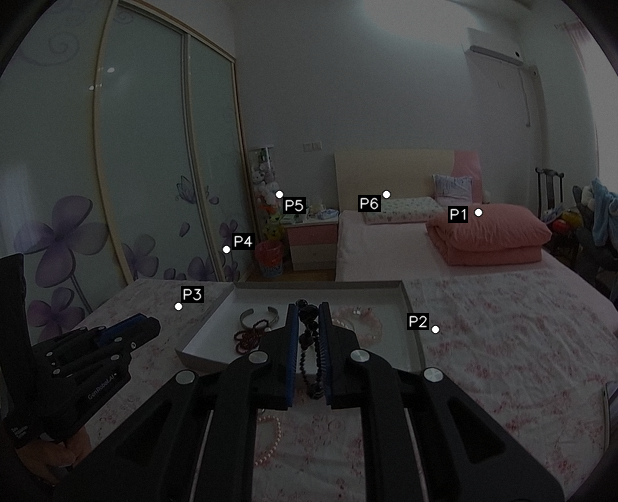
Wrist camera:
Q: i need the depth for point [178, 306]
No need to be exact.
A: Roughly 0.5 m
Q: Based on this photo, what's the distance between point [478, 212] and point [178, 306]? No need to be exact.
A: Roughly 1.4 m
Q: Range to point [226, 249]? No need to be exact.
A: Roughly 1.9 m
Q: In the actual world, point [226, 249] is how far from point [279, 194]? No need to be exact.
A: Roughly 0.8 m
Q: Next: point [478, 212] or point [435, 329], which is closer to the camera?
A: Point [435, 329]
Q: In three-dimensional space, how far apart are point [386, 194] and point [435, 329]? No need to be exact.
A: Roughly 2.0 m
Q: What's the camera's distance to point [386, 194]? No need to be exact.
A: Roughly 2.1 m
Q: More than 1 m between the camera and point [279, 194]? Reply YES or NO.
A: YES
